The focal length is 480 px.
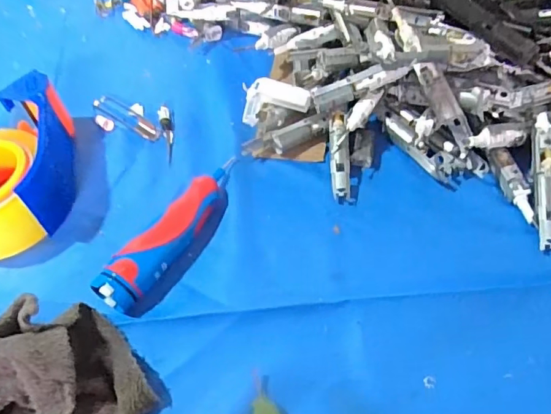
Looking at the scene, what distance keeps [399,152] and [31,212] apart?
1.027 feet

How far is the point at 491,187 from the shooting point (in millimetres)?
405

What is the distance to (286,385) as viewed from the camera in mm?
310

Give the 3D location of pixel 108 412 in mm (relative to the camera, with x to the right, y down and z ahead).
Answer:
(-104, 128, 299)

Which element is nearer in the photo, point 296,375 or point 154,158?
point 296,375

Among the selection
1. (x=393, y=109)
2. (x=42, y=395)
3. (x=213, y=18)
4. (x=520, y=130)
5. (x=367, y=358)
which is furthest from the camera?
(x=213, y=18)

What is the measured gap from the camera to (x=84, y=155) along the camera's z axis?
448mm

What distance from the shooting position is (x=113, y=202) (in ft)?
1.362

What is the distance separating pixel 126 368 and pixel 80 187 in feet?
0.606

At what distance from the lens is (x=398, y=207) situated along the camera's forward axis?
1.329 ft

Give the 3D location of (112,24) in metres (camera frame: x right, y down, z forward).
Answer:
(-0.198, -0.221, 0.580)

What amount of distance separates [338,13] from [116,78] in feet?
0.819

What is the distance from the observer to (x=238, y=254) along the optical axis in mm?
380

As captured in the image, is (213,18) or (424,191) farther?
(213,18)

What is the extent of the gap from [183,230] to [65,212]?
11.3cm

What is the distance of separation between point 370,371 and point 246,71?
0.334 m

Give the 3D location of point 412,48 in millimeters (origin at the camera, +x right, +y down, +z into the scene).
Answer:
(107, -124, 374)

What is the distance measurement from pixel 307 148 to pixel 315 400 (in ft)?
0.729

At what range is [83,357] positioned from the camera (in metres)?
0.329

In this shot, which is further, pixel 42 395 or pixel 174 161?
pixel 174 161

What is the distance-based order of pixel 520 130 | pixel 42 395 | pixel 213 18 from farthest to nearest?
1. pixel 213 18
2. pixel 520 130
3. pixel 42 395

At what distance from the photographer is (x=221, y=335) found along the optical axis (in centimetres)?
33.9

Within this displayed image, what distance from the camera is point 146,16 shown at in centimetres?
57.2
